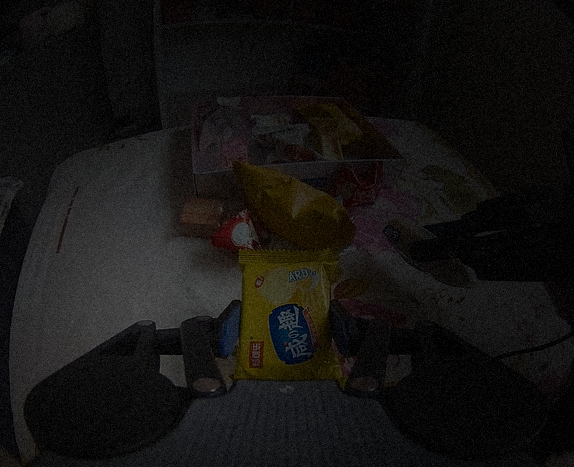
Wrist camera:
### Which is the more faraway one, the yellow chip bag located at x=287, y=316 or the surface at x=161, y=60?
The surface at x=161, y=60

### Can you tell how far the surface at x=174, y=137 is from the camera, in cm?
35.8 centimetres

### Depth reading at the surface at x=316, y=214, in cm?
20.5 centimetres

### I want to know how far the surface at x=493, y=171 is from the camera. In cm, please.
73.2 centimetres

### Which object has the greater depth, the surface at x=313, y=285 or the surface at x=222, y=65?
The surface at x=222, y=65

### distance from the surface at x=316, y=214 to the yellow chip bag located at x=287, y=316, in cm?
9.3 centimetres

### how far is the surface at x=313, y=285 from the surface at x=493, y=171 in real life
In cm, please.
99.3 centimetres

